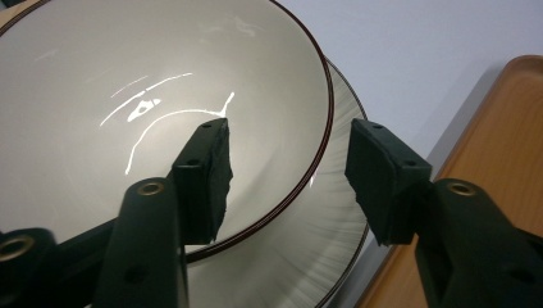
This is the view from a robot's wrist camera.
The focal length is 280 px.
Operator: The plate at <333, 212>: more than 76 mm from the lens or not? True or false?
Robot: true
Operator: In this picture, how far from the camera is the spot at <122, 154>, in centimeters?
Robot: It's 15.1 cm away.
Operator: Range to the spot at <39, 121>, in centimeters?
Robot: Estimated at 13.6 cm.
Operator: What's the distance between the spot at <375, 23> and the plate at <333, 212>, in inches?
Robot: It's about 6.8 in.
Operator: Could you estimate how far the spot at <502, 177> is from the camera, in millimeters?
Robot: Estimated at 167 mm.
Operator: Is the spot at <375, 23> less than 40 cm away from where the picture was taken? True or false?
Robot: true
